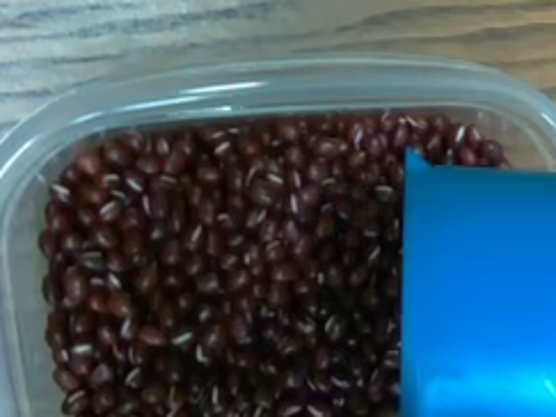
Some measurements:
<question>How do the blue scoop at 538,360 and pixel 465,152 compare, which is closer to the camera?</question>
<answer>The blue scoop at 538,360</answer>
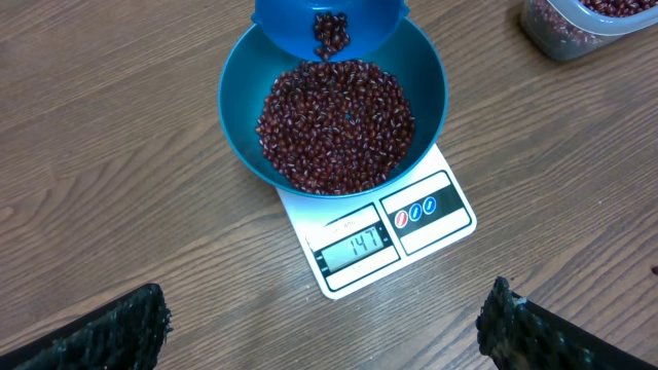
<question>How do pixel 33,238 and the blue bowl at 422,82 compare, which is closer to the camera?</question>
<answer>The blue bowl at 422,82</answer>
